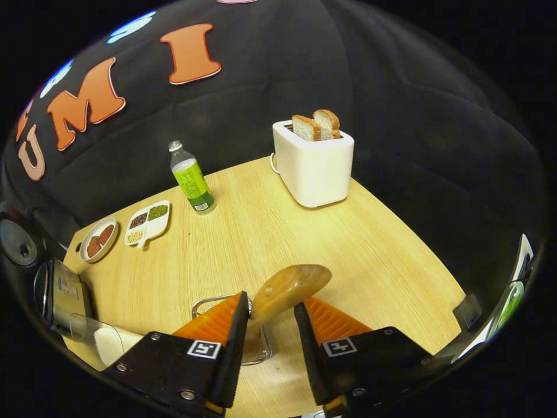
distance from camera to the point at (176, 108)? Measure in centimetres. 44.0 cm
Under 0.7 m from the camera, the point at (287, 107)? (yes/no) Yes
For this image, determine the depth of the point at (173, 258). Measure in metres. 0.341 m
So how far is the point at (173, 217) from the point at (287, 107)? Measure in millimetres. 553 mm
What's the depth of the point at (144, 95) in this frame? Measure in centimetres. 35.5 cm
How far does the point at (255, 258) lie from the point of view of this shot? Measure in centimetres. 32.4 cm
